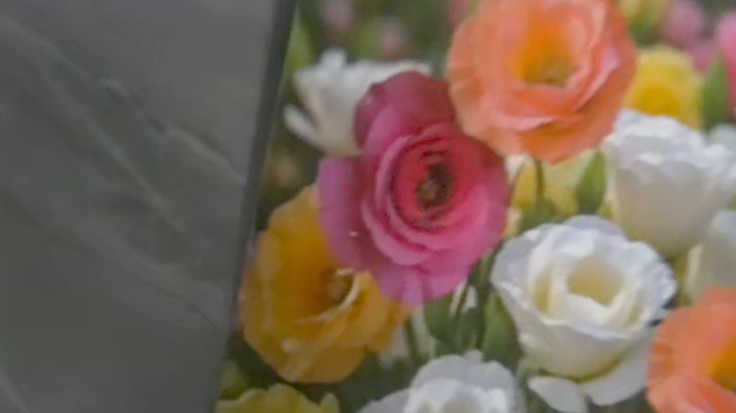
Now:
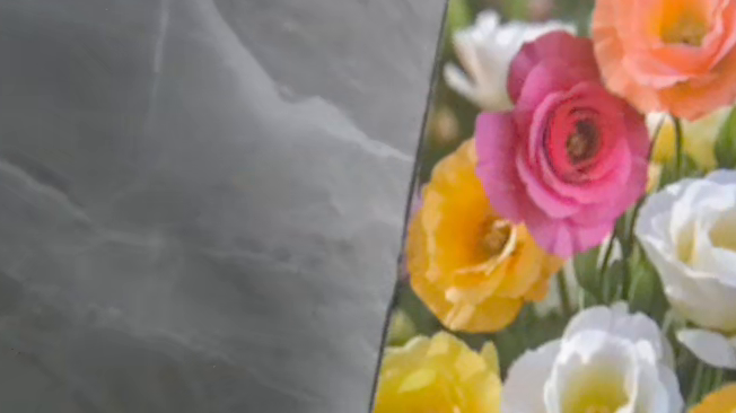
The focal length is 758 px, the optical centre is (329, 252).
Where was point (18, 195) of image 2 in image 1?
[188, 159]
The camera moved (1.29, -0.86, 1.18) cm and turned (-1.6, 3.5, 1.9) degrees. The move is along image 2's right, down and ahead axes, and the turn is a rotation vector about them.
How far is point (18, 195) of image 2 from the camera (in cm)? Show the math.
In image 1: (188, 159)
Lens distortion: small
Corrected for the turn = (188, 159) rotated by (1.6, -3.5, -1.9) degrees = (135, 142)
Parallax in x = 135 - 18 = 117 px
Pixels from centre = 135 - 329 = -194 px
Depth = (focal length × move right - pixels from centre × move ahead) / parallax = (758 × 1.29 - (-194) × 1.18) / 117 = (977.82 - (-228.92)) / 117 = 1206.74 / 117 = 10.3 cm
